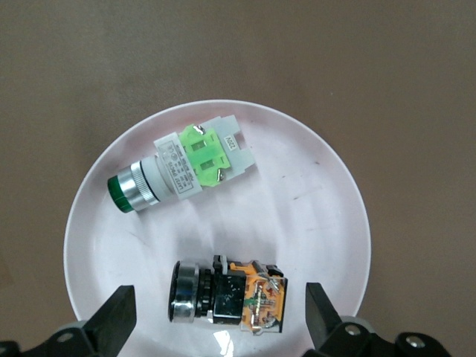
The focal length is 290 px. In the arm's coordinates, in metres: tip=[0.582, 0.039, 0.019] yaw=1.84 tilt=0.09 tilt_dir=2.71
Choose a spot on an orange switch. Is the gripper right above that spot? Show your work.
Orange switch: at (230, 291)
Going straight down, the gripper lands at: (222, 290)
Offset right in the image ≈ 0.005 m
Offset up in the image ≈ 0.000 m
Image right, in the arm's axes = (cos(yaw), sin(yaw)) = (cos(1.84), sin(1.84)) = (-0.266, 0.964)
Image up, in the arm's axes = (-sin(yaw), cos(yaw)) = (-0.964, -0.266)
Move = offset right × image right + offset up × image up = 0.005 × (-0.266, 0.964) + 0.000 × (-0.964, -0.266) = (-0.001, 0.005) m
New position = tip + move = (0.582, 0.039) + (-0.001, 0.005) = (0.581, 0.044) m
Distance to move = √((-0.001)² + 0.005²) = 0.005 m
Lined up (within 0.02 m)? 0.005 < 0.02, so yes
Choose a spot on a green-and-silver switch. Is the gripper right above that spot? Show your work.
Green-and-silver switch: at (187, 165)
Going straight down, the gripper lands at: (222, 290)
Offset right in the image ≈ -0.017 m
Offset up in the image ≈ 0.072 m
Image right, in the arm's axes = (cos(yaw), sin(yaw)) = (cos(1.84), sin(1.84)) = (-0.266, 0.964)
Image up, in the arm's axes = (-sin(yaw), cos(yaw)) = (-0.964, -0.266)
Move = offset right × image right + offset up × image up = -0.017 × (-0.266, 0.964) + 0.072 × (-0.964, -0.266) = (-0.065, -0.036) m
New position = tip + move = (0.582, 0.039) + (-0.065, -0.036) = (0.517, 0.003) m
Distance to move = √((-0.065)² + (-0.036)²) = 0.074 m
Lined up (within 0.02 m)? 0.074 ≥ 0.02, so no
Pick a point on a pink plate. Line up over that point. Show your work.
Pink plate: at (319, 193)
Going straight down, the gripper lands at: (222, 290)
Offset right in the image ≈ 0.066 m
Offset up in the image ≈ 0.053 m
Image right, in the arm's axes = (cos(yaw), sin(yaw)) = (cos(1.84), sin(1.84)) = (-0.266, 0.964)
Image up, in the arm's axes = (-sin(yaw), cos(yaw)) = (-0.964, -0.266)
Move = offset right × image right + offset up × image up = 0.066 × (-0.266, 0.964) + 0.053 × (-0.964, -0.266) = (-0.069, 0.050) m
New position = tip + move = (0.582, 0.039) + (-0.069, 0.050) = (0.513, 0.089) m
Distance to move = √((-0.069)² + 0.050²) = 0.085 m
Lined up before the move (within 0.02 m)? 0.085 ≥ 0.02, so no
